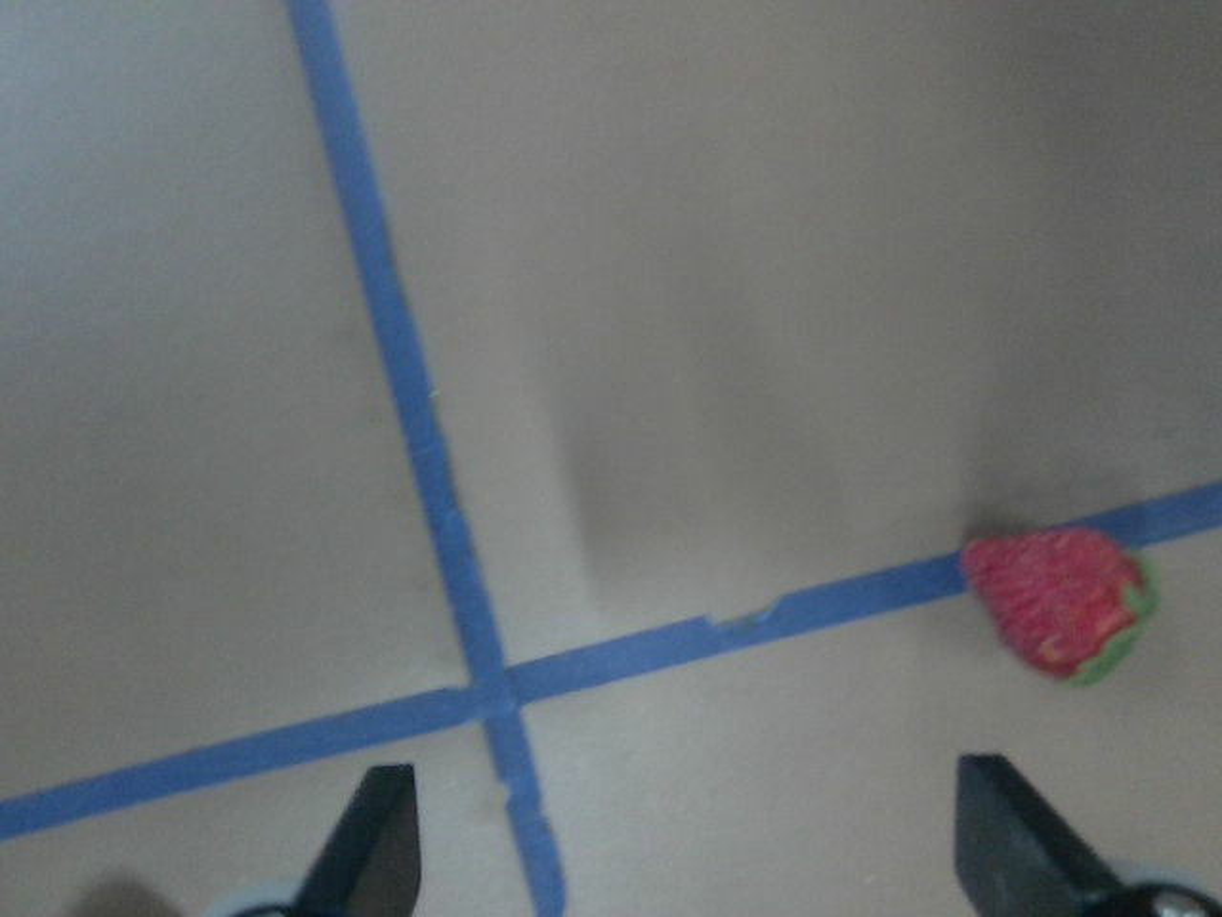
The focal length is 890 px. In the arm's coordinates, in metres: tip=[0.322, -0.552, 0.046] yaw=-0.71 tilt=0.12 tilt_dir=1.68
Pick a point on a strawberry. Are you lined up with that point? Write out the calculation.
Strawberry: pixel (1072, 600)
Going straight down, the gripper lands at: (686, 698)
Offset right in the image: about 0.079 m
Offset up in the image: about 0.028 m
Image right, in the arm's axes = (cos(yaw), sin(yaw)) = (cos(-0.71), sin(-0.71)) = (0.758, -0.652)
Image up, in the arm's axes = (-sin(yaw), cos(yaw)) = (0.652, 0.758)
Move = offset right * image right + offset up * image up = 0.079 * (0.758, -0.652) + 0.028 * (0.652, 0.758) = (0.078, -0.030) m
New position = tip + move = (0.322, -0.552) + (0.078, -0.030) = (0.400, -0.582) m
Distance to move = sqrt(0.078^2 + (-0.030)^2) = 0.084 m
Lined up (within 0.02 m)? 0.084 >= 0.02, so no
